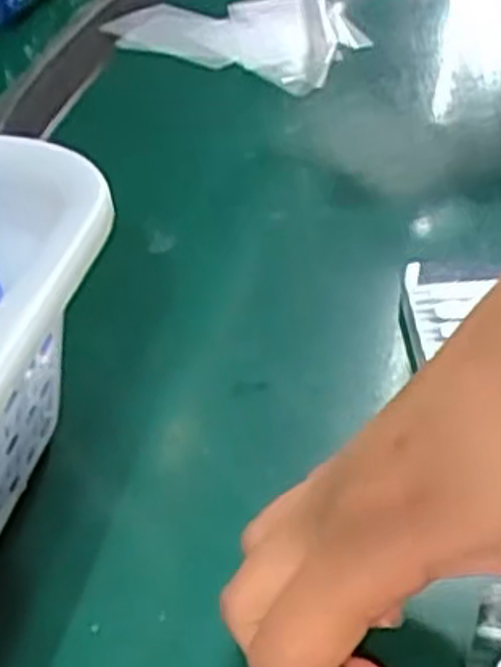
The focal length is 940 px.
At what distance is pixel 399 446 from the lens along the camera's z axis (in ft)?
0.64

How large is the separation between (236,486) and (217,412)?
0.102 ft

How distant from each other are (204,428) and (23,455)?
69 millimetres

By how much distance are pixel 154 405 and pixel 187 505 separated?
48mm

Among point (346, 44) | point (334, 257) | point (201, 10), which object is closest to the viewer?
point (334, 257)

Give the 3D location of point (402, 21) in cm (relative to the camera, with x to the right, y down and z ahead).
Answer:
(8.6, -17.1, 57.1)

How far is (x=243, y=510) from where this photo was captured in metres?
0.30

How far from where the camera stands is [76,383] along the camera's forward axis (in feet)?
1.13

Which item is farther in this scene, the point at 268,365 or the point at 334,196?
the point at 334,196

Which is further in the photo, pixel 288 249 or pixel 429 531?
pixel 288 249

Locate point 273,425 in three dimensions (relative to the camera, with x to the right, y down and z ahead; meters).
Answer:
(0.008, 0.032, 0.322)

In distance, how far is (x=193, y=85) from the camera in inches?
21.13

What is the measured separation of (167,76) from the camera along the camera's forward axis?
0.56 m

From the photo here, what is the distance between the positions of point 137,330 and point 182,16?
299mm

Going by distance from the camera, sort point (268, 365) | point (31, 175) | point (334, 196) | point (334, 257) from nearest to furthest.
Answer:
point (31, 175)
point (268, 365)
point (334, 257)
point (334, 196)

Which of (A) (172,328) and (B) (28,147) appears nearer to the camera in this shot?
(B) (28,147)

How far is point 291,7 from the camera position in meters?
0.61

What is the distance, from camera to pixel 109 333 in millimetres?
372

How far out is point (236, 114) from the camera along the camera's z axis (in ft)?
1.64

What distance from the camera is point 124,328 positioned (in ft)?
1.22

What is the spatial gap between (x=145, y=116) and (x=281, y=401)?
226mm

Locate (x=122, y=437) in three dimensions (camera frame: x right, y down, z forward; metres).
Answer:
(-0.044, 0.036, 0.323)
